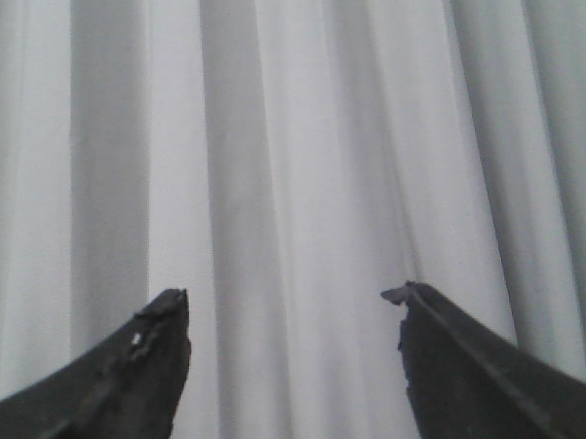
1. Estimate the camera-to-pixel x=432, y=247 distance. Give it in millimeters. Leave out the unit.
656
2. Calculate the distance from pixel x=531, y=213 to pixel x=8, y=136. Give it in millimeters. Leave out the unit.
715
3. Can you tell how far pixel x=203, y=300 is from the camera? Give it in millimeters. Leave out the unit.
622
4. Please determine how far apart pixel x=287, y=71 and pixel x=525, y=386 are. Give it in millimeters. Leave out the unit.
625
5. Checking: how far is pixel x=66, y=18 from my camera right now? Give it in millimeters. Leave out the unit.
623
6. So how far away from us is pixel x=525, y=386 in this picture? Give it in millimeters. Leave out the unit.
70
